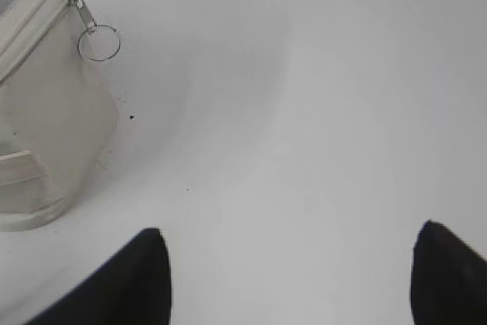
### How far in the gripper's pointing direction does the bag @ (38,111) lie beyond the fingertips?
8.3 in

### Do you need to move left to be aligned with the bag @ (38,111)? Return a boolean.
true

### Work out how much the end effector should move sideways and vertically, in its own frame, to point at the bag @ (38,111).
left: 6.1 in, down: 1.3 in

